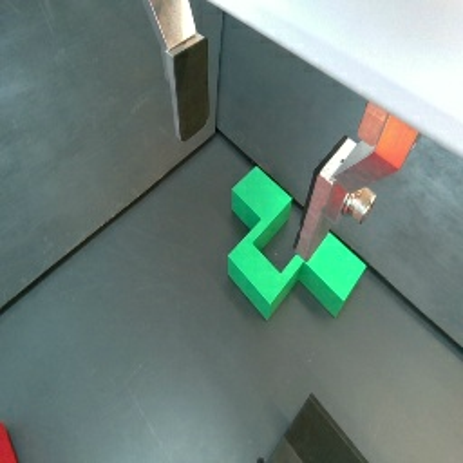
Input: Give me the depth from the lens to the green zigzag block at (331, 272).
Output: 29.7 cm
